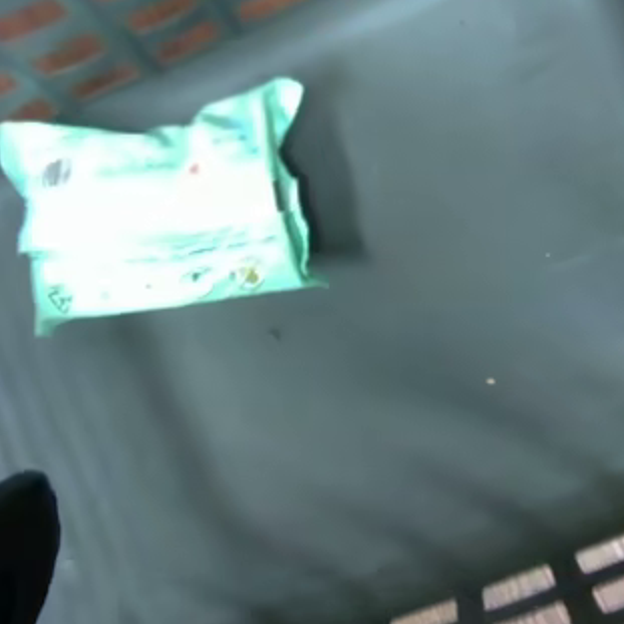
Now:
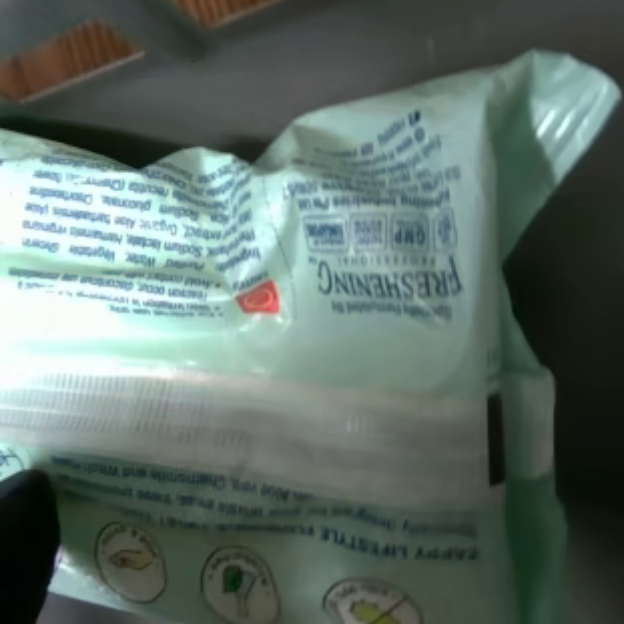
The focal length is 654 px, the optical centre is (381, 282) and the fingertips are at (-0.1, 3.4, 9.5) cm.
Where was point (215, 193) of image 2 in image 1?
[171, 139]
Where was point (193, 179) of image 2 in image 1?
[162, 136]
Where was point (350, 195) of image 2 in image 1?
[221, 128]
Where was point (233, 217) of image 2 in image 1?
[180, 144]
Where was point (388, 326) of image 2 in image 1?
[239, 167]
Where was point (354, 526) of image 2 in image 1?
[237, 239]
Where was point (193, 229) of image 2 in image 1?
[166, 151]
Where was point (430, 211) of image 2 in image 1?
[248, 130]
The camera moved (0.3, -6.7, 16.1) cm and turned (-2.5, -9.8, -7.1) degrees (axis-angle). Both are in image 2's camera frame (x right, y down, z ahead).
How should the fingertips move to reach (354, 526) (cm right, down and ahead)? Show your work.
Match in image 1: (237, 239)
Lens distortion: small
Without the rotation = (237, 239) rotated by (2.5, 9.8, 7.1) degrees = (358, 201)
Parallax in y = 201 - 526 = -325 px
Pixels from centre = 201 - 282 = -81 px
Depth = (focal length * move down - pixels from centre * move ahead) / parallax = (654 * (-6.7) - (-81) * 16.1) / (-325) = (-4381.8 - (-1304.1)) / (-325) = -3077.7 / (-325) = 9.5 cm
Right of the camera = (x - centre x) * depth / focal length = (354 - 381) * 9.5 / 654 = -0.4 cm
Down from the camera = (y - centre y) * depth / focal length = (526 - 282) * 9.5 / 654 = 3.5 cm
From the fingertips = (right, down, depth) - fingertips = (-0.4, 3.5, 9.5) - (-0.1, 3.4, 9.5) = (-0.3, 0.1, 0.0) cm
If I closed now, would that point be between the fingertips? yes
